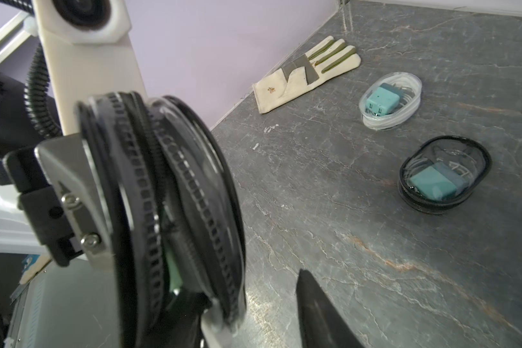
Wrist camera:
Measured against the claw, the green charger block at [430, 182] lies right.
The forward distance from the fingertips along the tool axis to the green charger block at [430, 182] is 0.18 m.
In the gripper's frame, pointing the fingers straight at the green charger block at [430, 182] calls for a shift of 0.24 m right and 0.06 m down.
